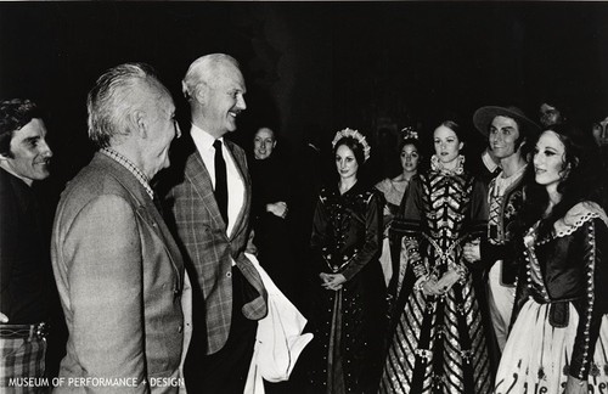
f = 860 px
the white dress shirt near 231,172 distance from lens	11 feet
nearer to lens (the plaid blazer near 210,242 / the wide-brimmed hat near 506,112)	the plaid blazer
